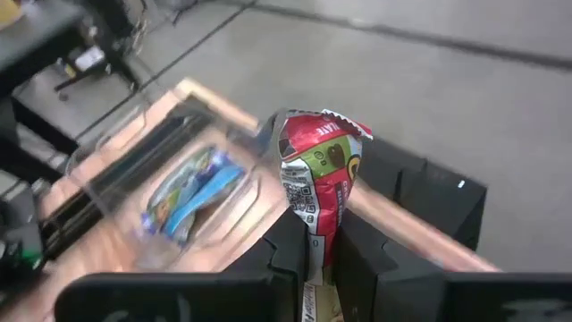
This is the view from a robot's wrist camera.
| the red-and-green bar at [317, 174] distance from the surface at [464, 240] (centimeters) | 67.3 |
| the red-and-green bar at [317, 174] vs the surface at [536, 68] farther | surface at [536, 68] |
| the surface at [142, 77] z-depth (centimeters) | 263.1 |
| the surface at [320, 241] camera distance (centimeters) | 8.7 |
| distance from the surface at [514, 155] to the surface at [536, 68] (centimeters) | 52.1 |
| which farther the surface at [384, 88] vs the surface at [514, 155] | surface at [384, 88] |
